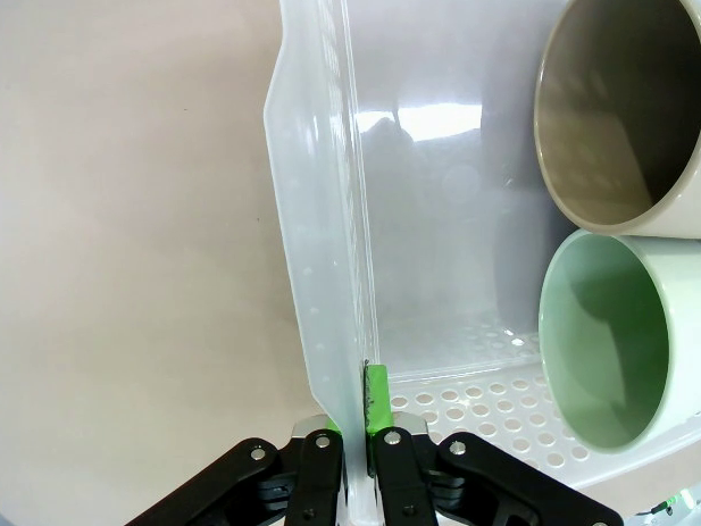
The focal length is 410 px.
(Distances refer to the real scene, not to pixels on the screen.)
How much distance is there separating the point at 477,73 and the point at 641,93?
79 mm

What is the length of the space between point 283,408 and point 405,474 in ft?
0.415

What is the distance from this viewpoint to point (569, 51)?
0.479 ft

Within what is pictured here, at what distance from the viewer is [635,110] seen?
14.9cm

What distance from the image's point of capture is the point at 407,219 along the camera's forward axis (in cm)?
17.7

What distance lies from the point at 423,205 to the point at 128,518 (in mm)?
311

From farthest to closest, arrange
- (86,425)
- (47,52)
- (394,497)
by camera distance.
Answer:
(86,425) → (47,52) → (394,497)

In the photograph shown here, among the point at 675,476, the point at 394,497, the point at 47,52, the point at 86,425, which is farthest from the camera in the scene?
the point at 675,476

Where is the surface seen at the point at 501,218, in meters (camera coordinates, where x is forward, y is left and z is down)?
(0.179, -0.069, -0.020)

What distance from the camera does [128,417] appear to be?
7.97 inches

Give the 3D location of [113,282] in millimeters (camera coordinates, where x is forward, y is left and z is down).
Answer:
(172, 112, 9)

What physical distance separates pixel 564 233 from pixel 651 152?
62 millimetres

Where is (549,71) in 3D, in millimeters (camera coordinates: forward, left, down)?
(151, -86, -83)

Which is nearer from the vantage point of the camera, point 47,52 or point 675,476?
point 47,52

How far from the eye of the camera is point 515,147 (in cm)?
16.6

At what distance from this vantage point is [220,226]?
16.3 centimetres

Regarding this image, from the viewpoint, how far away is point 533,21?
0.151 meters

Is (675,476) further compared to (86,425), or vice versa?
(675,476)

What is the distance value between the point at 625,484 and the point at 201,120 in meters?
0.375

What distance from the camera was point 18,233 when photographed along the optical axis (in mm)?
161

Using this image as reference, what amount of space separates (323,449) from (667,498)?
40.3 cm

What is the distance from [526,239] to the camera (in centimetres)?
18.4

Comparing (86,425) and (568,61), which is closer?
(568,61)
